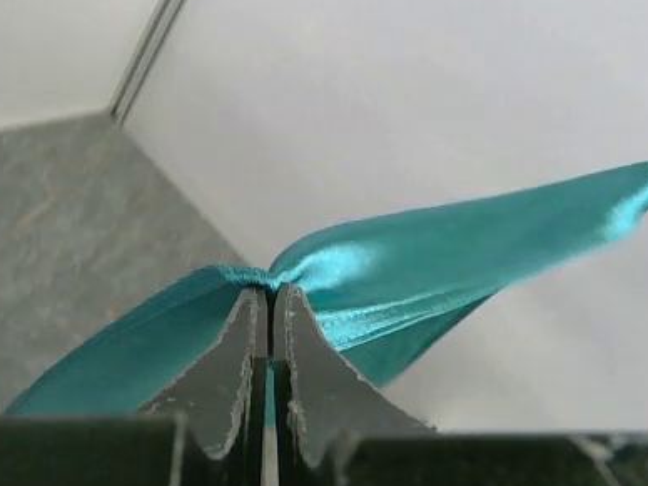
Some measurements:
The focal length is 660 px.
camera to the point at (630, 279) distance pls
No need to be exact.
0.82 metres.

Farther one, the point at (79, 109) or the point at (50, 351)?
The point at (79, 109).

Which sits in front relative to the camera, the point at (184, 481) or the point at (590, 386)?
The point at (184, 481).

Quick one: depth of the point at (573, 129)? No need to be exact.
0.79 metres.

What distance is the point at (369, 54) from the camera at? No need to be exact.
0.88 metres.

